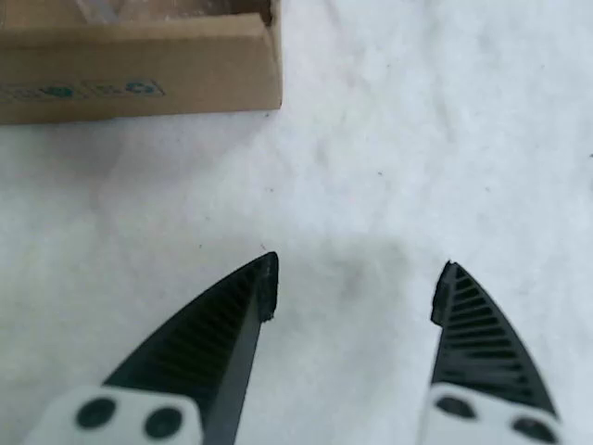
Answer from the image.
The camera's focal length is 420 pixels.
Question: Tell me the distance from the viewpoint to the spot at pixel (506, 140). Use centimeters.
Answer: That's 17.2 cm.

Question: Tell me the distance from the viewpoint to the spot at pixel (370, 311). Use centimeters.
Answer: That's 16.3 cm.

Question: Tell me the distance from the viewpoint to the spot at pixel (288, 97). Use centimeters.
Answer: That's 17.1 cm.

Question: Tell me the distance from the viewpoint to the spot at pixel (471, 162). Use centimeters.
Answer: That's 17.1 cm.

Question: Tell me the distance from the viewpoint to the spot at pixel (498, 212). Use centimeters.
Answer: That's 16.8 cm.

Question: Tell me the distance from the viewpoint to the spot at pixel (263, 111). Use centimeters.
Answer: That's 16.9 cm.

